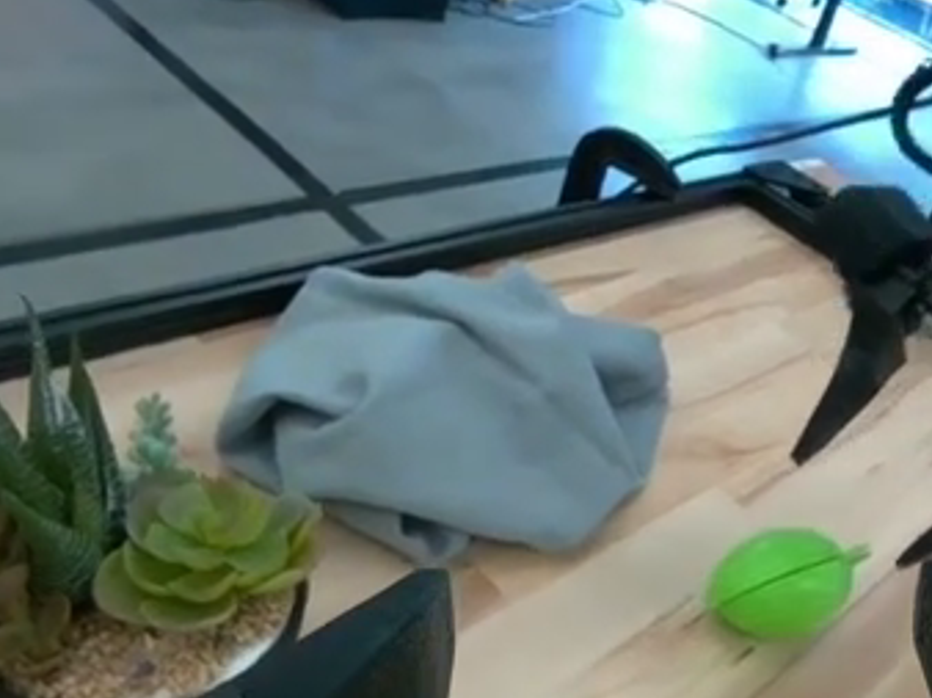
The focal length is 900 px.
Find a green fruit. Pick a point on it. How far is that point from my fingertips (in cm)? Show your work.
Where the fingertips would meet: at (682, 604), depth ≈ 11.0 cm
Green fruit: at (784, 577), depth ≈ 39.9 cm
Forward = object depth − fingertip depth = 39.9 − 11.0 = 28.9 cm
Right of the fingertips ≈ 7.2 cm
Down from the fingertips ≈ 3.9 cm
Straight-line distance = √(forward² + right² + down²) = √(28.9² + 7.2² + 3.9²) = 30.0 cm
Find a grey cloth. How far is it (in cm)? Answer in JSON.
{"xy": [453, 406], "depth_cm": 39.9}
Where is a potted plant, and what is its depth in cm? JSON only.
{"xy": [108, 572], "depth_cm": 26.6}
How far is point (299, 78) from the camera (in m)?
2.808
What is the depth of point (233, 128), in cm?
246.7
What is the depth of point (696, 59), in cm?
409.4
